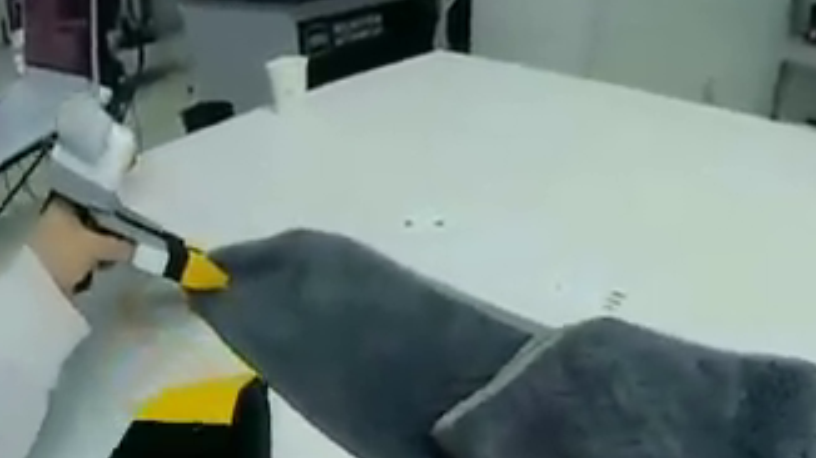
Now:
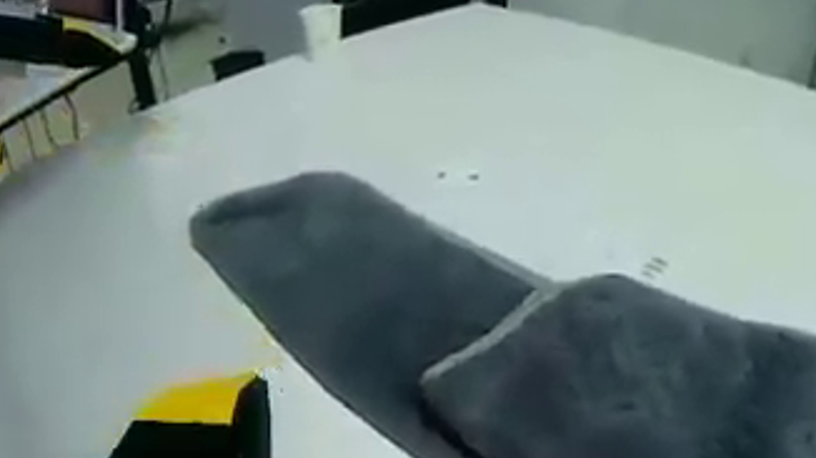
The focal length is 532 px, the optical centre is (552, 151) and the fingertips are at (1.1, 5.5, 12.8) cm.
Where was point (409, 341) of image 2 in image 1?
[415, 393]
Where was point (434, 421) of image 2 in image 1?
out of view
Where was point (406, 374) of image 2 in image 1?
[417, 425]
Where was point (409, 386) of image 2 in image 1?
[421, 437]
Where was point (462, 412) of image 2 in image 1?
out of view
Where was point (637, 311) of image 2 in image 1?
[632, 353]
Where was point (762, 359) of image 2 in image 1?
[754, 388]
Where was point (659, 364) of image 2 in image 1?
[658, 400]
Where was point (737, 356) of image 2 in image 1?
[731, 387]
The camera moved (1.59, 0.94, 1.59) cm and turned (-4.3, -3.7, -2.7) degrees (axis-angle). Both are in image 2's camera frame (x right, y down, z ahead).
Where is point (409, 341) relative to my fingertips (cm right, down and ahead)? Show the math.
In image 1: (415, 393)
Lens distortion: too large to triangulate
Depth ≈ 32.4 cm
Right of the camera ≈ -9.4 cm
Down from the camera ≈ 12.4 cm
From the fingertips = (right, down, depth) - fingertips = (-9.4, 12.4, 32.4) - (1.1, 5.5, 12.8) = (-10.5, 6.9, 19.6) cm
Between the fingers? no
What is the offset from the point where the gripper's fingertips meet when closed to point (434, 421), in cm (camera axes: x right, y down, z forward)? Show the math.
In image 1: out of view, so can't triangulate
Depth ≈ 27.5 cm
Right of the camera ≈ -6.8 cm
Down from the camera ≈ 15.7 cm
From the fingertips = (right, down, depth) - fingertips = (-6.8, 15.7, 27.5) - (1.1, 5.5, 12.8) = (-7.9, 10.2, 14.7) cm
Between the fingers? no
